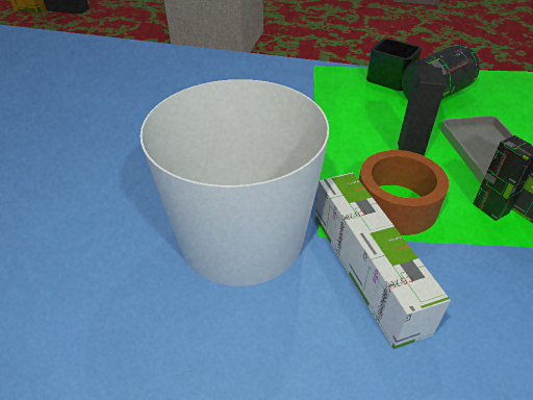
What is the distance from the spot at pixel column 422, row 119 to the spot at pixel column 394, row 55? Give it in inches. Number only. 8.4
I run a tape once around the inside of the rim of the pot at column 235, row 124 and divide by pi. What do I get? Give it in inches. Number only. 6.7
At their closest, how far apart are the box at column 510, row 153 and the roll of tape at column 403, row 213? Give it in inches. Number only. 1.8
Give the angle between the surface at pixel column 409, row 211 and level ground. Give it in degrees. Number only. 90
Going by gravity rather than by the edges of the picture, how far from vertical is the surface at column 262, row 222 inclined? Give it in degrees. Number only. 6
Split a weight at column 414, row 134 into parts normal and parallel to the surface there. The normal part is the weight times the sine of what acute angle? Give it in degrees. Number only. 0
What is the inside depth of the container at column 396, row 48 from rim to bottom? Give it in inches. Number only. 2.0
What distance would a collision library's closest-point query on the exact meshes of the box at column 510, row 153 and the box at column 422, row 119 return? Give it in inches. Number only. 3.6
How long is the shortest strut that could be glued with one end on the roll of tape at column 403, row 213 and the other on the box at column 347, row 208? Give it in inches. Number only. 0.4
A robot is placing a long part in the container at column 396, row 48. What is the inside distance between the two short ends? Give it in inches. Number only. 2.4
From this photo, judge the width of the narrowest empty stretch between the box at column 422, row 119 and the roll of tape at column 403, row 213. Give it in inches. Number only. 1.6
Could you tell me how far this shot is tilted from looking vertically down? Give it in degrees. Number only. 47
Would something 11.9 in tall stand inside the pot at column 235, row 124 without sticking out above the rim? no
